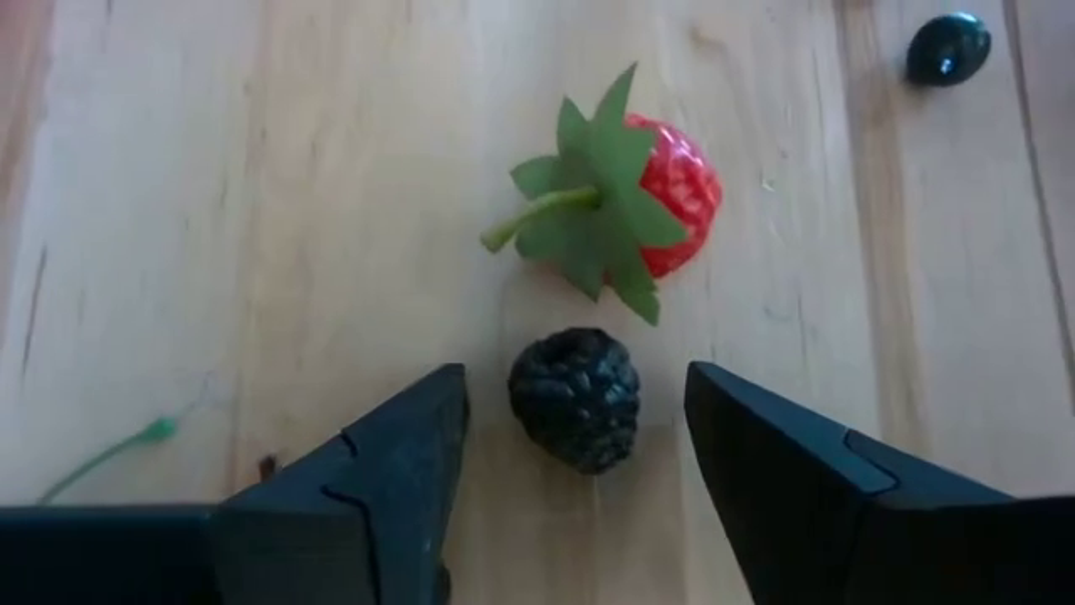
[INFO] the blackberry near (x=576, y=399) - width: 2.4cm
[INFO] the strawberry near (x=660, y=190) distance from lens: 8.8cm
